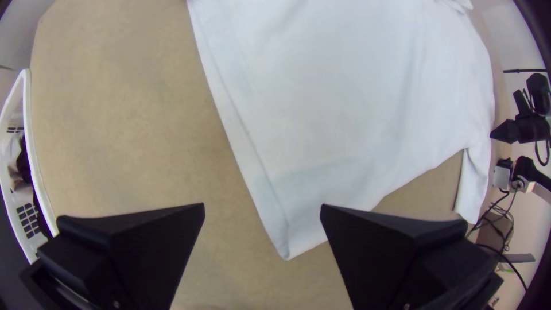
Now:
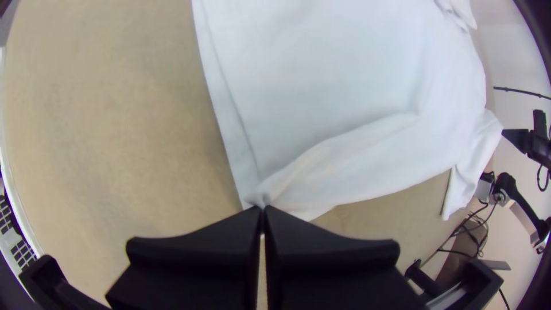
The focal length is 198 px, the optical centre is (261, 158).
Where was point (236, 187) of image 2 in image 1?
[241, 178]
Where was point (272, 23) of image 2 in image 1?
[261, 34]
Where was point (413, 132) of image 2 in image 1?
[413, 118]
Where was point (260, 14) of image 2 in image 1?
[250, 28]
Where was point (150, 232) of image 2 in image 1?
hidden
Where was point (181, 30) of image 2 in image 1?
[185, 49]
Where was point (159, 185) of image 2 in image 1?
[175, 179]
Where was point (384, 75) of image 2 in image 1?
[374, 66]
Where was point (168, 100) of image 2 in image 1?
[180, 107]
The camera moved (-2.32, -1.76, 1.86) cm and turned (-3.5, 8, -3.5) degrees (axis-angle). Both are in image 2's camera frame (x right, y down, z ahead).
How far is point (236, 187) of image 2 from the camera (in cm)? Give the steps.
In image 1: (241, 178)
Lens distortion: small
With the camera's turn undone = (241, 178) rotated by (3.5, -8, 3.5) degrees = (212, 164)
Shift in x = 212 - 236 = -24 px
Pixels from centre = 212 - 261 = -49 px
Depth = (focal length * move right - pixels from centre * move ahead) / shift = (198 * (-2.32) - (-49) * 1.86) / (-24) = (-459.36 - (-91.14)) / (-24) = -368.22 / (-24) = 15.3 cm
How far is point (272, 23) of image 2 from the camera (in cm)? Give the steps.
In image 1: (261, 34)
Lens distortion: too large to triangulate
Depth by eye: about 13.2 cm
